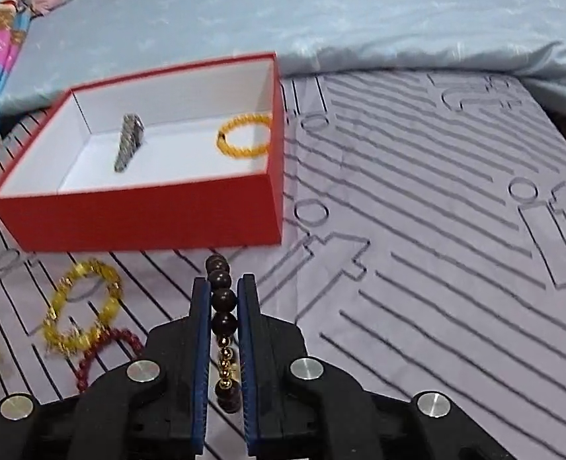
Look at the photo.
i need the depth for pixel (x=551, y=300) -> The depth is 22.6 centimeters.
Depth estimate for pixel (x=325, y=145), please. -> Looks like 35.9 centimeters.
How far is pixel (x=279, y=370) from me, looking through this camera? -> 8.2 centimeters, roughly.
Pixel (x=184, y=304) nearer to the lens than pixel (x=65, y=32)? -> Yes
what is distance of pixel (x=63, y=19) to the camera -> It's roughly 68.5 centimeters from the lens.
